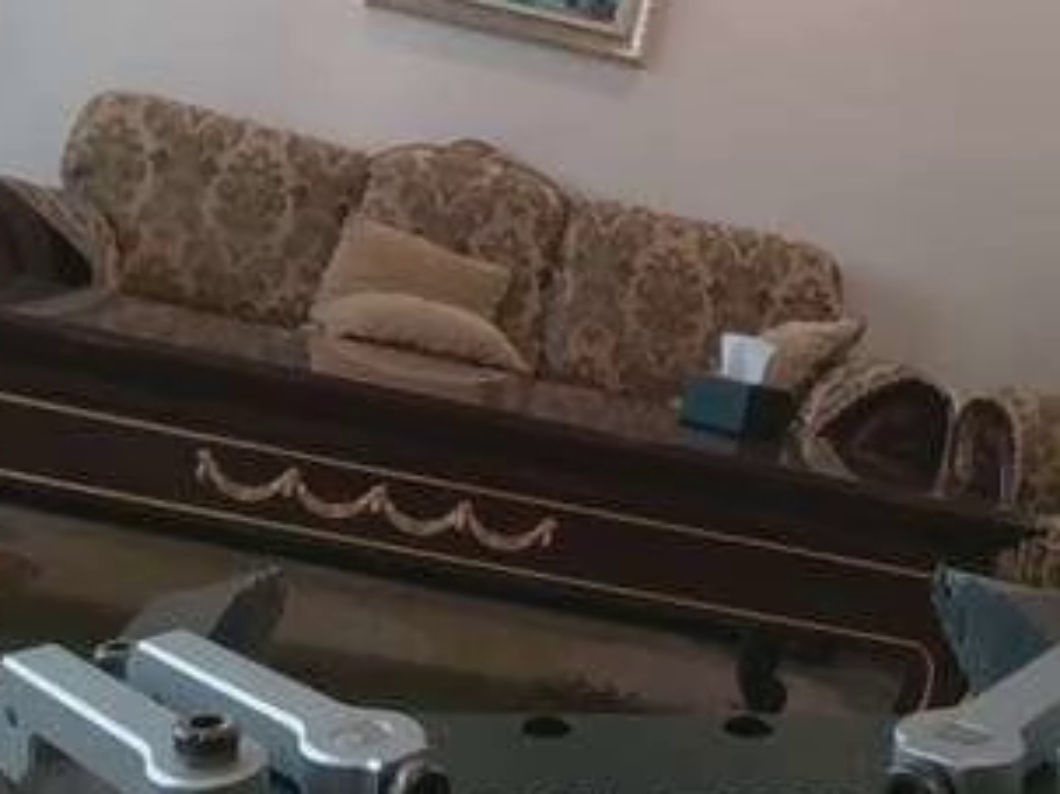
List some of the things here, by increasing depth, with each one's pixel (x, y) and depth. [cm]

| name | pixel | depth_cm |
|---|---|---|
| beige pillow | [334, 355] | 205.1 |
| tissue box | [718, 403] | 211.7 |
| beige pillow | [379, 316] | 299.9 |
| beige pillow | [806, 351] | 319.9 |
| beige pillow | [372, 257] | 348.5 |

